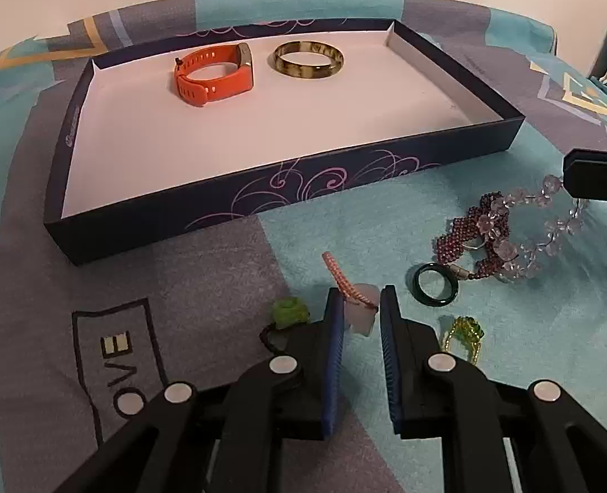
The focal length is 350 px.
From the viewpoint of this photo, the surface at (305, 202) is 7.0 in away.
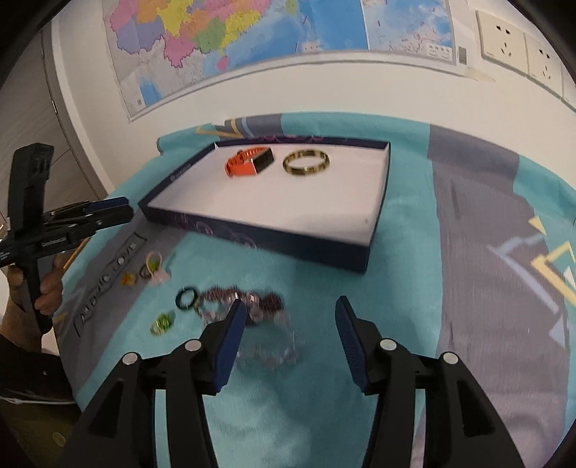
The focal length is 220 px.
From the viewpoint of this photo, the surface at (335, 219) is 7.9 in away.
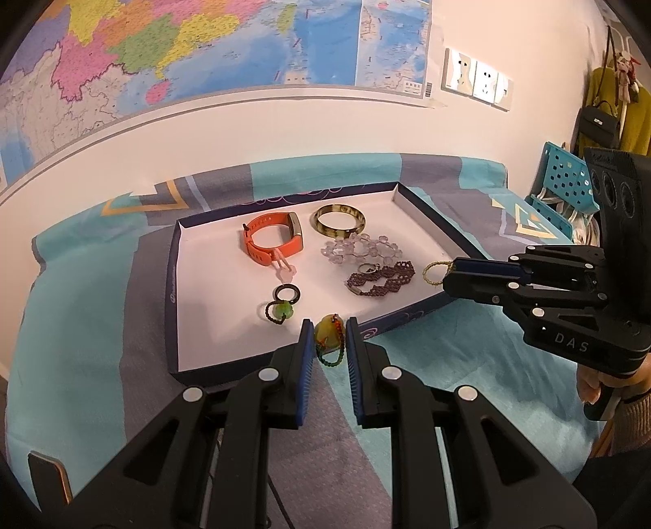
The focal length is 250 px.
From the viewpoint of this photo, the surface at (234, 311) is 7.8 in away.
